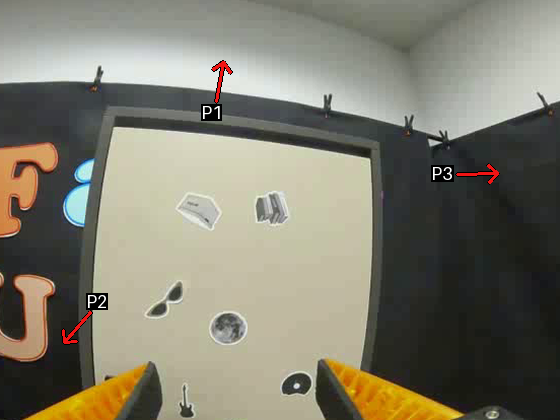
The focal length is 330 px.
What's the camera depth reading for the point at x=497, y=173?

about 96.4 centimetres

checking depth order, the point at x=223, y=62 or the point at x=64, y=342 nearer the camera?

the point at x=64, y=342

